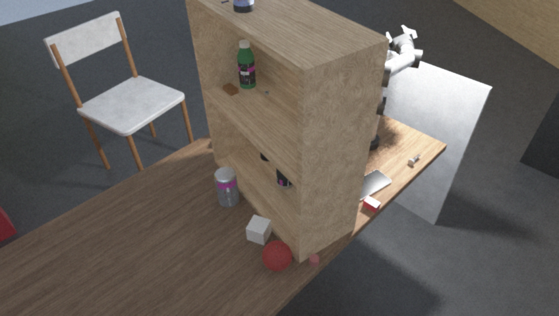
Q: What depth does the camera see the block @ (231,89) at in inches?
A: around 43.2 inches
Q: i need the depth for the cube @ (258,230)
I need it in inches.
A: around 40.9 inches
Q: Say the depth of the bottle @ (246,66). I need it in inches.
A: around 42.2 inches
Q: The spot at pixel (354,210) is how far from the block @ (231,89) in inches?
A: around 19.7 inches
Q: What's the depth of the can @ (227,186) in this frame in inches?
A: around 43.6 inches
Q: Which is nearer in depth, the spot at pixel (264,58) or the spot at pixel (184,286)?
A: the spot at pixel (184,286)
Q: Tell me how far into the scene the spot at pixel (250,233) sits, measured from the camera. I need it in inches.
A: around 41.4 inches
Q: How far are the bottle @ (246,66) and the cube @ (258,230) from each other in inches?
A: around 18.5 inches
